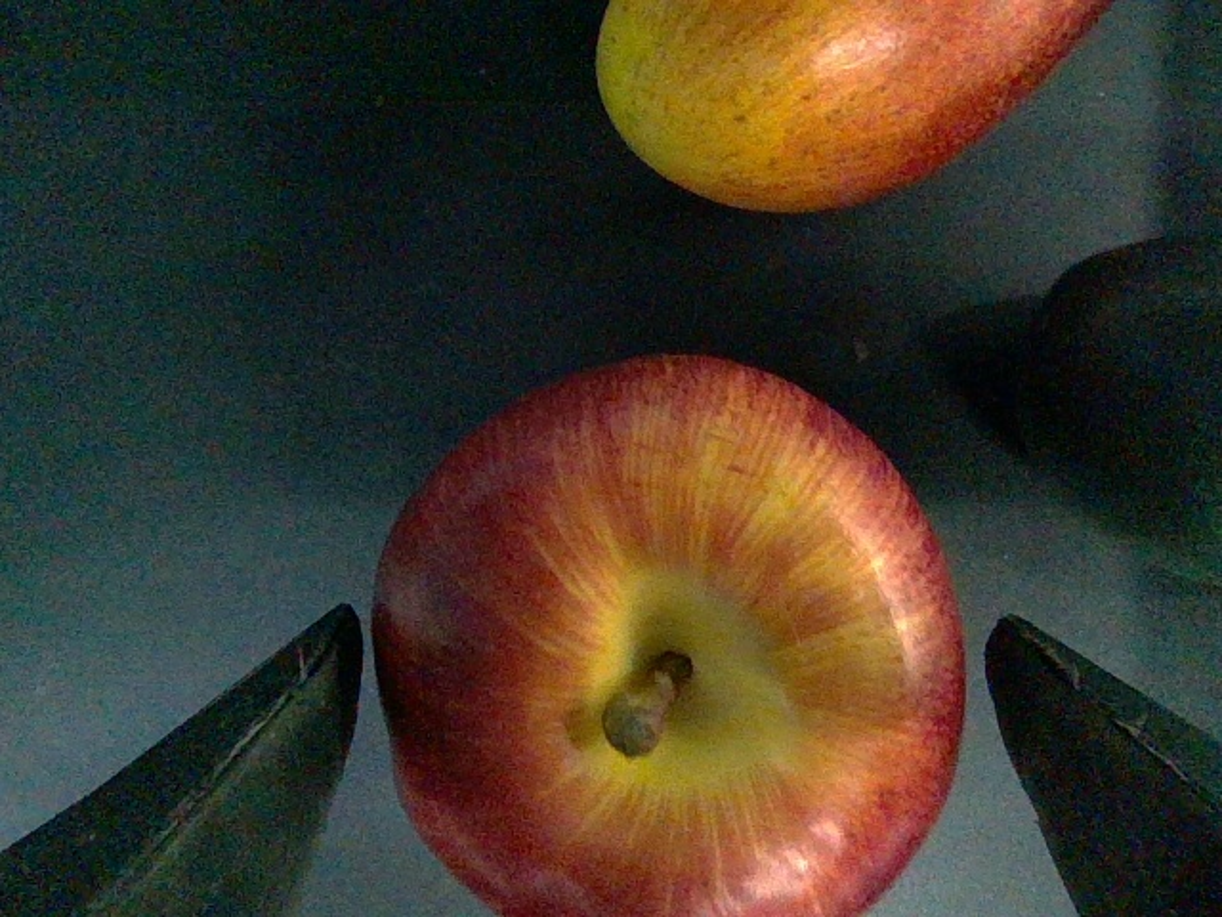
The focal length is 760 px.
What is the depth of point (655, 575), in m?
0.08
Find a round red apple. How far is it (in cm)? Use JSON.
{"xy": [667, 575], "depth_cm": 8.2}
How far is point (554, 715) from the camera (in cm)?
8.0
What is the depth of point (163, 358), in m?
0.15
